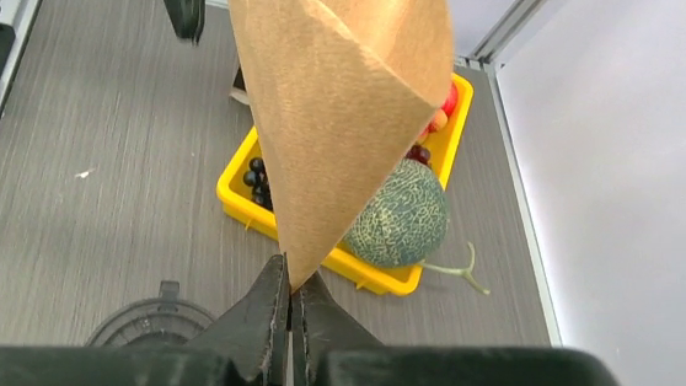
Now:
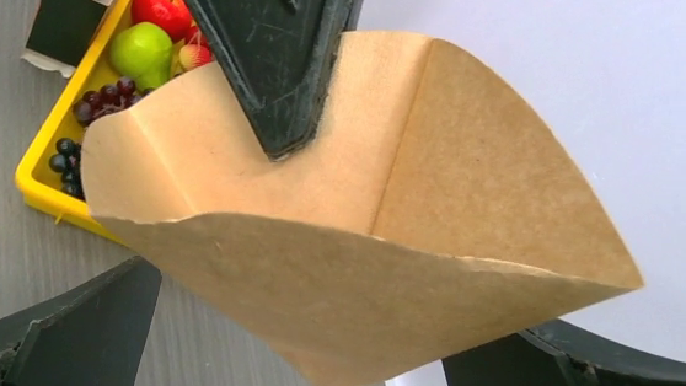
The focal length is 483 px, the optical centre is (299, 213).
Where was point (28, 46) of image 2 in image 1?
[235, 85]
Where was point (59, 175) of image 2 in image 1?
[250, 188]
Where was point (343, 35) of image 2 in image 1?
moved
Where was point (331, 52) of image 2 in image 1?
moved
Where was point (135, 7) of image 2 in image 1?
hidden
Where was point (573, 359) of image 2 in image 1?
on the gripper
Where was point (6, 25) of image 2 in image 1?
[221, 70]
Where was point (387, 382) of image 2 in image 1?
out of view
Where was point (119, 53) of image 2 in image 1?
hidden
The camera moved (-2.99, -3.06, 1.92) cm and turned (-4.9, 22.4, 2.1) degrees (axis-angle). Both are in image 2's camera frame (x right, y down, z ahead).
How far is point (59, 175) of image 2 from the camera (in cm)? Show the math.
Same point in image 1: (250, 188)
Lens distortion: small
Without the rotation = (250, 188) rotated by (4.9, -22.4, -2.1) degrees = (37, 146)
Parallax in y = 146 − 175 = -29 px
Pixels from centre = 146 − 213 = -67 px
Depth = (focal length × move down − pixels from centre × move ahead) ÷ parallax = (483 × (-3.06) − (-67) × 1.92) ÷ (-29) = (-1477.98 − (-128.64)) ÷ (-29) = -1349.34 ÷ (-29) = 46.5 cm
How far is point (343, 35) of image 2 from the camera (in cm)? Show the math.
Same point in image 1: it moved, so can't triangulate
Depth by eye ≈ 12.5 cm
